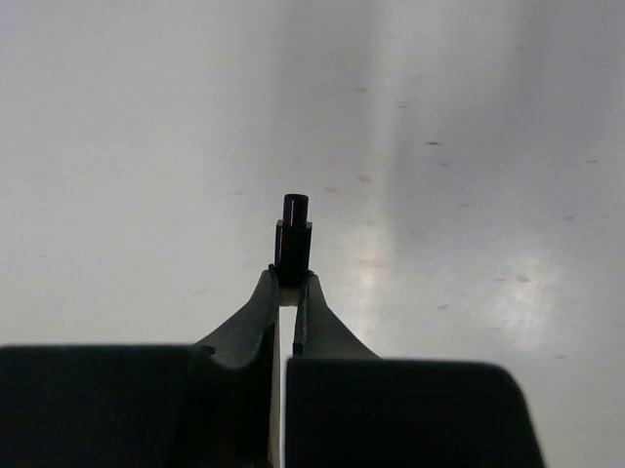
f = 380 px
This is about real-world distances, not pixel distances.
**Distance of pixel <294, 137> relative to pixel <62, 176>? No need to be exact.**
About 9 in.

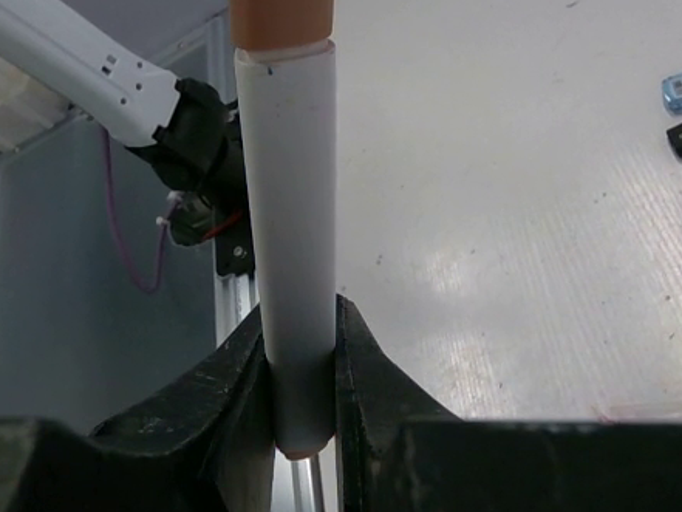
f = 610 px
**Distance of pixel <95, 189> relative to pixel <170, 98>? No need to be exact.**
About 13 in.

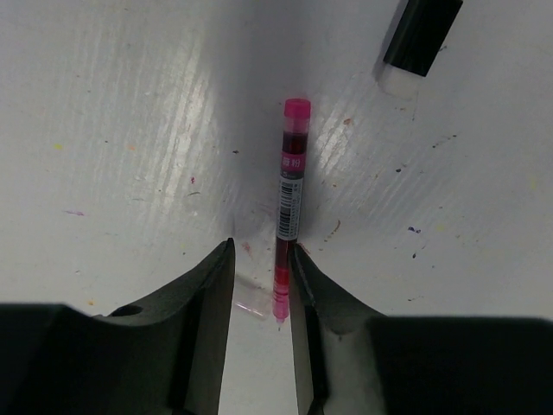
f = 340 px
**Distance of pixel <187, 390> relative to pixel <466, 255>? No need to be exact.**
About 6 in.

